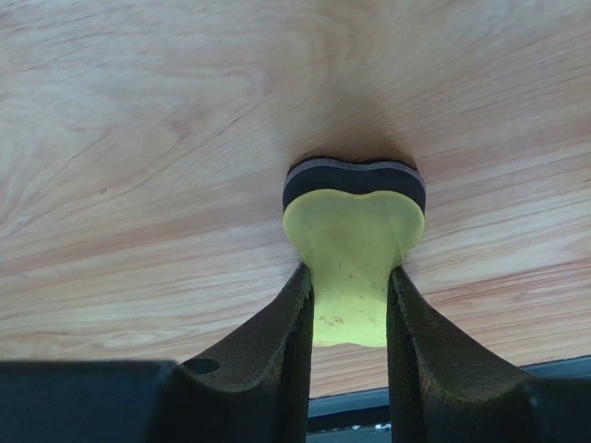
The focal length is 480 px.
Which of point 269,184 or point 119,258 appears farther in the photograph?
point 119,258

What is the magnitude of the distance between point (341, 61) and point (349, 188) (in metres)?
0.032

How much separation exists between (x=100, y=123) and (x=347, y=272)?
0.078 metres

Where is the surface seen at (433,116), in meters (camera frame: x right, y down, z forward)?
(0.036, -0.027, 0.122)

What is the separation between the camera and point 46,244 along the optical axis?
0.570 feet

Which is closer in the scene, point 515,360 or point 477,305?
point 477,305

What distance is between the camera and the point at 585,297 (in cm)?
16.9

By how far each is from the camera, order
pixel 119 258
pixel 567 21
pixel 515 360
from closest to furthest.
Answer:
pixel 567 21
pixel 119 258
pixel 515 360

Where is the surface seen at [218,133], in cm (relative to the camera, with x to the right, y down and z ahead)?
(-2.0, -2.4, 13.3)

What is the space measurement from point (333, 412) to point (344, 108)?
7.48 inches

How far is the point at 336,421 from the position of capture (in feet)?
0.866

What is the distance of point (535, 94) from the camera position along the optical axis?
11.4 centimetres

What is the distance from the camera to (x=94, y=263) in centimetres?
17.9

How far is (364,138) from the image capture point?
12.9 centimetres

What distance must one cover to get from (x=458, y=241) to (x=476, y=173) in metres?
0.029

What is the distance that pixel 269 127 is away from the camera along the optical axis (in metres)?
0.130

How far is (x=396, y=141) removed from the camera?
0.129 m

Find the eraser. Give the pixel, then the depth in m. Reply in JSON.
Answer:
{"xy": [353, 234], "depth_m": 0.130}
